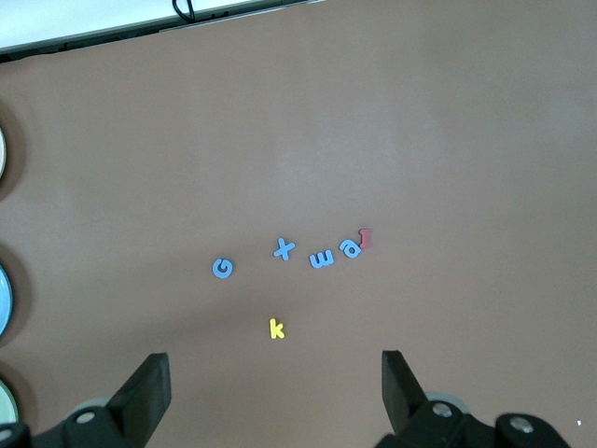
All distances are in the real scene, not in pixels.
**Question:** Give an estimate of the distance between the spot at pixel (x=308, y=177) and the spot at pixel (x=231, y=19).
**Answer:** about 283mm

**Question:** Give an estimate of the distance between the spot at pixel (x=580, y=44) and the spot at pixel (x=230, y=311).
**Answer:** about 742mm

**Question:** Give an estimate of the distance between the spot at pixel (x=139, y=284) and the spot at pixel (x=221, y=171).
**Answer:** about 231mm

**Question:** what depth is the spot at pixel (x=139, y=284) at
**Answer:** about 595mm

